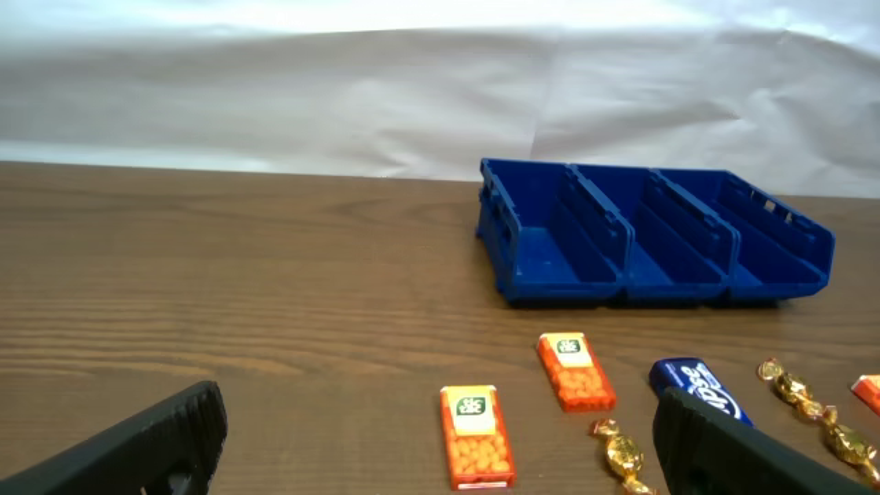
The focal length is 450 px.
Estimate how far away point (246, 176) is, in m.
0.58
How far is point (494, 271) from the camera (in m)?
0.44
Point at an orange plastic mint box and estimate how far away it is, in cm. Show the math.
Location: (477, 446)
Edges: (445, 441), (506, 432)
Size in the image = √((506 − 445)² + (441 − 432)²) = 62 px
Actual size ≈ 3.8 cm
Distance from the camera = focal length × actual size / size in the image = 450 × 3.8 / 62 = 27.6 cm
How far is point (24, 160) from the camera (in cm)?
56.3
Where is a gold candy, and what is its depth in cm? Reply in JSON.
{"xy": [624, 455], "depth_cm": 26.5}
